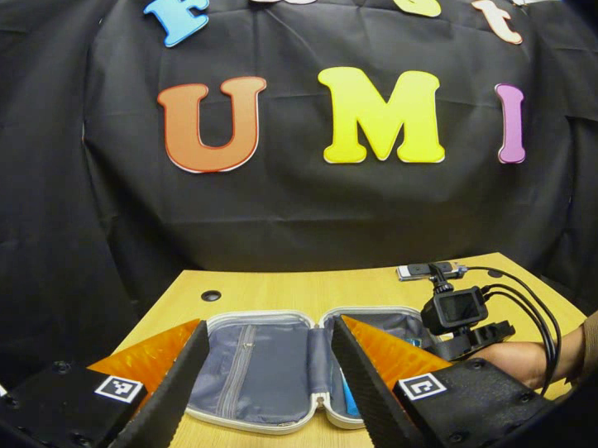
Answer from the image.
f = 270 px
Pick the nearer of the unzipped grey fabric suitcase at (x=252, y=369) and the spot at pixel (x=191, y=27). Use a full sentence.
Of the unzipped grey fabric suitcase at (x=252, y=369) and the spot at pixel (x=191, y=27), the one in front from the camera's view is the unzipped grey fabric suitcase at (x=252, y=369).
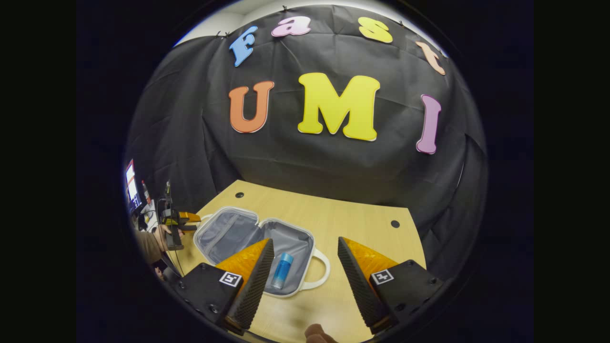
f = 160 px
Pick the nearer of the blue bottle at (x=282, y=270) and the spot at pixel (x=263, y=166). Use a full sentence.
Of the blue bottle at (x=282, y=270) and the spot at pixel (x=263, y=166), the one in front from the camera's view is the blue bottle at (x=282, y=270).
